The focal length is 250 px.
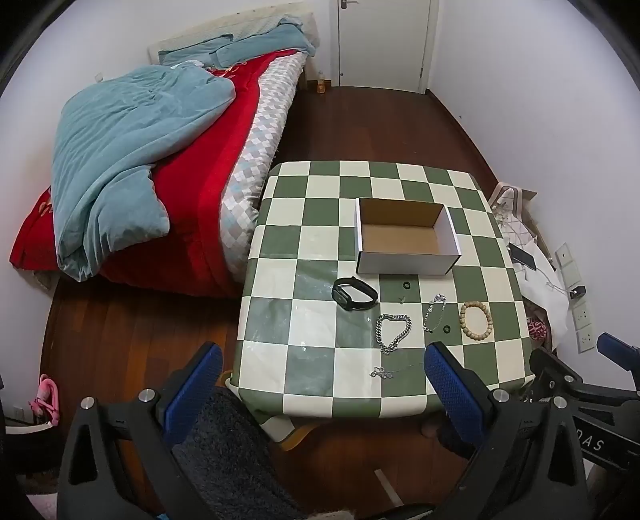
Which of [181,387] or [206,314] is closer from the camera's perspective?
[181,387]

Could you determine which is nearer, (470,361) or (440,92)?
(470,361)

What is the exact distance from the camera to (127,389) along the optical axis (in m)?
0.695

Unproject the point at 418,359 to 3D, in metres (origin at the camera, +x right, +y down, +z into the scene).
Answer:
(0.155, 0.142, 0.359)

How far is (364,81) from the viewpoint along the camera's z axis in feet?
5.872

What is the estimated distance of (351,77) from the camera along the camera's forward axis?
1766 millimetres

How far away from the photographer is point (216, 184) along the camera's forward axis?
1.642 ft

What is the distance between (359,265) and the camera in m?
0.417

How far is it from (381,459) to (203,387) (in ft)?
2.642

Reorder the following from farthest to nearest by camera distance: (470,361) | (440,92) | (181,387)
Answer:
(440,92) → (470,361) → (181,387)

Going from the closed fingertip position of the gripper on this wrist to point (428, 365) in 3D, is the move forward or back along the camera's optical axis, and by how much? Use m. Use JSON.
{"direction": "back", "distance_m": 0.032}

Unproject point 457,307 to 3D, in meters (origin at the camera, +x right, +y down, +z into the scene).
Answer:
(0.246, 0.066, 0.396)

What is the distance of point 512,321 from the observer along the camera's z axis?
374 millimetres

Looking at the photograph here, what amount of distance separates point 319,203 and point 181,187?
334 mm

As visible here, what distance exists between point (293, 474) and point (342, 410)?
1.762ft

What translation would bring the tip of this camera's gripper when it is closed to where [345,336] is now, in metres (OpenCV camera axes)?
(0.038, 0.070, 0.253)

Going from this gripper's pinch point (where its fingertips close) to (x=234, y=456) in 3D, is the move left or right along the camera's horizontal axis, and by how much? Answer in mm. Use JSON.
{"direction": "left", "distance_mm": 113}

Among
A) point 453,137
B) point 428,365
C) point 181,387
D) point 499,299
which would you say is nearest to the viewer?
point 181,387

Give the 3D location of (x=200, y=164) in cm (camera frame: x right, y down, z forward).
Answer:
(-31.5, -27.7, 53.7)

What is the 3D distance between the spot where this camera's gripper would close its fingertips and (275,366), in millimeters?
269

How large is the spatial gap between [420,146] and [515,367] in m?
1.431

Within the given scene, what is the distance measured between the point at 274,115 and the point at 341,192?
49.3 centimetres

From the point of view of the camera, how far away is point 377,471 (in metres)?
0.547

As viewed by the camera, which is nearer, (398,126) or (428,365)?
(428,365)

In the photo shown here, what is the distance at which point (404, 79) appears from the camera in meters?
1.711

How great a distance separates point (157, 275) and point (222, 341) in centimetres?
33.8

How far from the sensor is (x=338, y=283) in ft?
1.371
